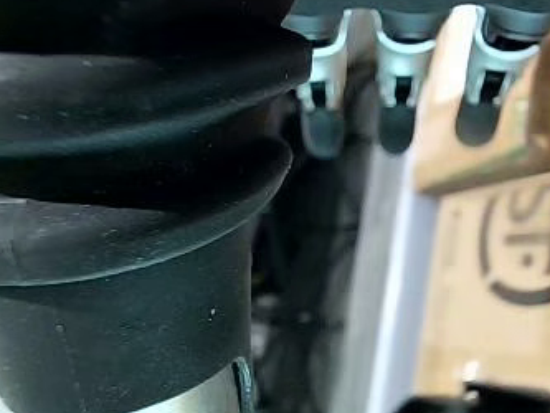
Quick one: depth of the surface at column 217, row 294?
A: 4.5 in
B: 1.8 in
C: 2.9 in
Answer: C
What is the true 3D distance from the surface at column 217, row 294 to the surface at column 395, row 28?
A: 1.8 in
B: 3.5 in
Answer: B
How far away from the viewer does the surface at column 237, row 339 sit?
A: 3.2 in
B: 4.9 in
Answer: A
